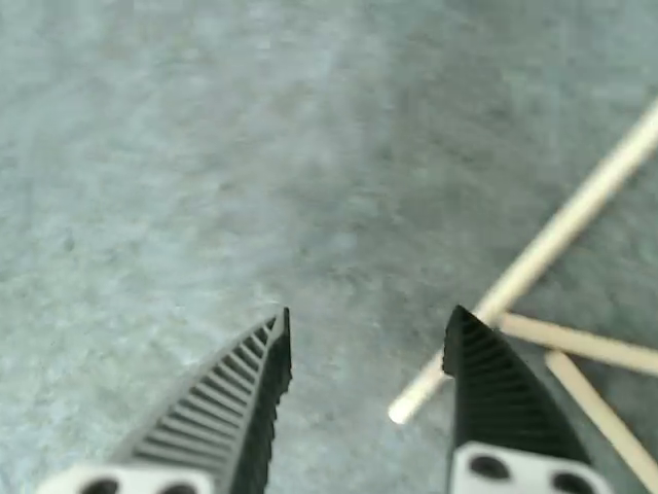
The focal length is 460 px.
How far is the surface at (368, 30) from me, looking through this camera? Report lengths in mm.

140 mm or so.

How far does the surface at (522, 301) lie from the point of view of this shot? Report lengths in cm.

Its depth is about 13.0 cm.

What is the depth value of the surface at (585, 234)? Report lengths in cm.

Maybe 12.5 cm.

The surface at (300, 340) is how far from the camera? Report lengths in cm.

Somewhere near 14.8 cm.

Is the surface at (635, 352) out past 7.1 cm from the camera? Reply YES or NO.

YES

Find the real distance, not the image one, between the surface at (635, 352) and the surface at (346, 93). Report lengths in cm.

It's about 10.7 cm.

